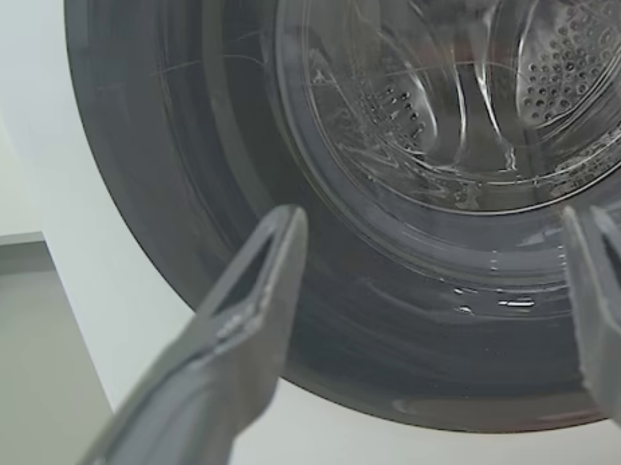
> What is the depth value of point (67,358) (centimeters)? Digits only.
99.9
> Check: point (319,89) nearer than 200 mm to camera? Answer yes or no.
no
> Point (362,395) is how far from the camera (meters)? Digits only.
0.444
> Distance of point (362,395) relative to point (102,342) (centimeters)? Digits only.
17.6
